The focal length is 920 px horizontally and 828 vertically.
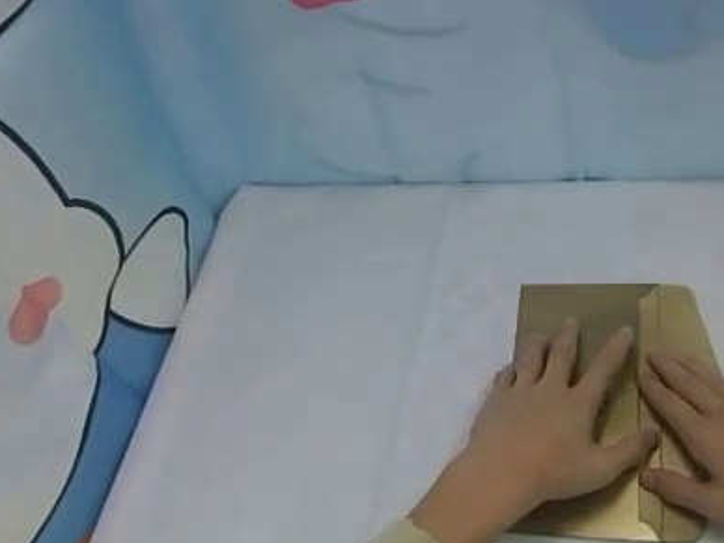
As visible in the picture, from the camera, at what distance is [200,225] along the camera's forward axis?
2.875 ft

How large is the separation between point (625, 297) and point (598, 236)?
74 mm

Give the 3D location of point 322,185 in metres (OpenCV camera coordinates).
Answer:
(-0.037, -0.093, 0.883)

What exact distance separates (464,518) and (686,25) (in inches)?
15.50

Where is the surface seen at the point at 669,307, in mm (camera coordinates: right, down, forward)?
(240, 31, 702)

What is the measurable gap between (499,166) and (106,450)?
41.0 centimetres

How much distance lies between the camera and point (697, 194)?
766 mm

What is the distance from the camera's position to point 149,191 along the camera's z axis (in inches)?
32.53

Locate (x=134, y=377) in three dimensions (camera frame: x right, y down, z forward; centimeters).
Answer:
(-18.0, 9.2, 77.0)

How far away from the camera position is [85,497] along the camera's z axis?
71.4 cm

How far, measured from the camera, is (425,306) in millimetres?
765

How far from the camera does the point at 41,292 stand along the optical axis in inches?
26.05

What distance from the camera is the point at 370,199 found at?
865mm

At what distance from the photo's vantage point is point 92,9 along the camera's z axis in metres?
0.68

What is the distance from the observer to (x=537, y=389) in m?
0.63
